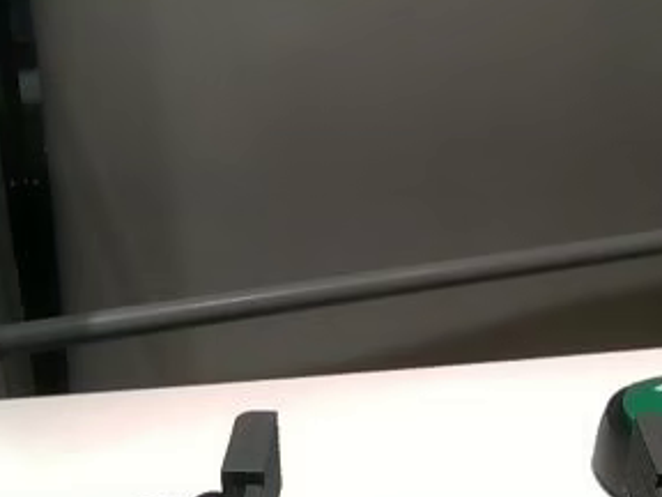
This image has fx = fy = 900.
Give the 3D distance separating point (518, 235) and point (591, 337).
A: 108 millimeters
B: 66 millimeters
C: 176 millimeters
C: 176 millimeters
Which of point (518, 235) and point (134, 456) is the camera farther from?
A: point (518, 235)
B: point (134, 456)
A: point (518, 235)
Which is the more distant of point (21, 77) and point (617, 155)?
A: point (21, 77)
B: point (617, 155)
B: point (617, 155)
Tell me the distance from the viewpoint to point (591, 337).
A: 1068 millimeters
B: 1522 millimeters
C: 749 millimeters
A: 1068 millimeters
Has point (106, 300) got more than 1700 millimeters of space between it and the camera?
A: Yes
B: No
B: No
Could you tell me how far apart point (111, 208) and point (134, 456) really are?
A: 133 millimeters
B: 476 millimeters
C: 251 millimeters
D: 900 millimeters
B: 476 millimeters
What distance is point (111, 208) from the camera at?
A: 2478 millimeters
B: 1479 millimeters
C: 882 millimeters
C: 882 millimeters
